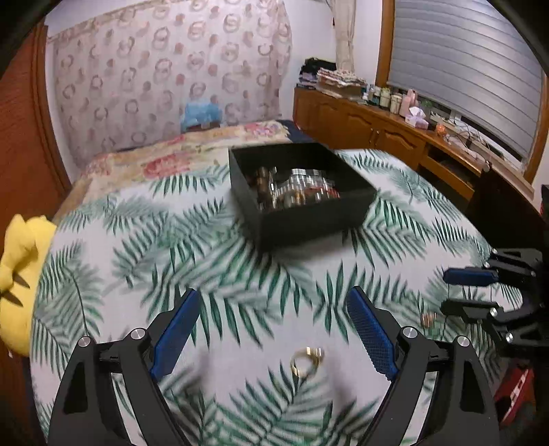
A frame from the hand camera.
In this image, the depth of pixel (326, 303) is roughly 17.1 cm.
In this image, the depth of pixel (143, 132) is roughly 153.6 cm.
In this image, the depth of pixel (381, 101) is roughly 134.2 cm.
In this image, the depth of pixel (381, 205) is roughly 27.4 cm.
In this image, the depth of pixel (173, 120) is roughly 160.9 cm.
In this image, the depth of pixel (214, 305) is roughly 16.4 cm.
